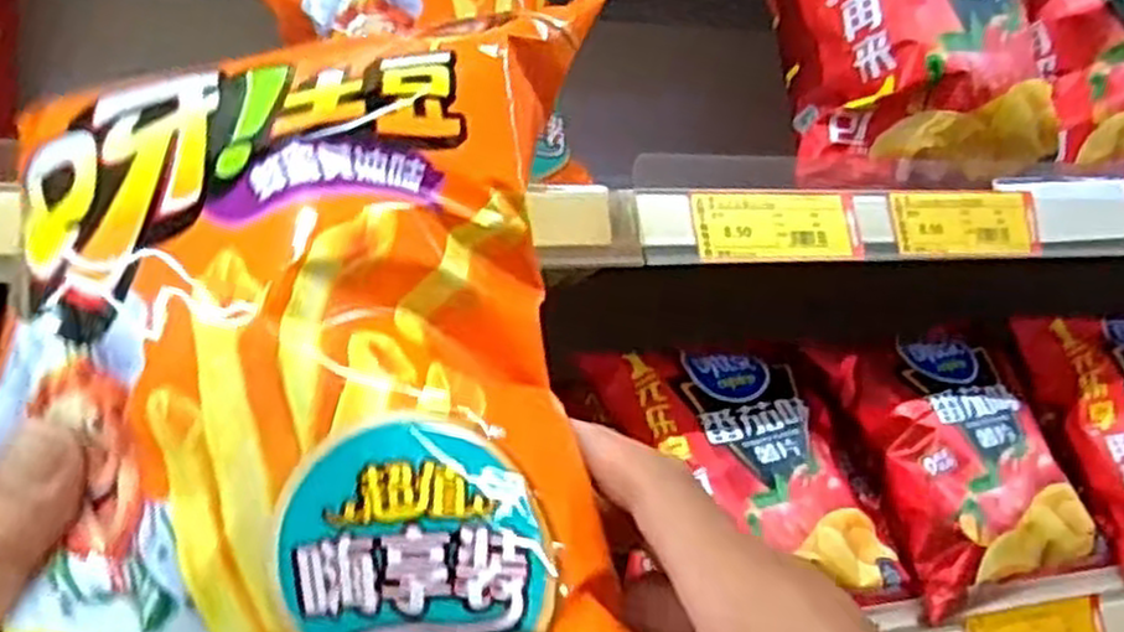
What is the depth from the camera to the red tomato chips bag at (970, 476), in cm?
60.4
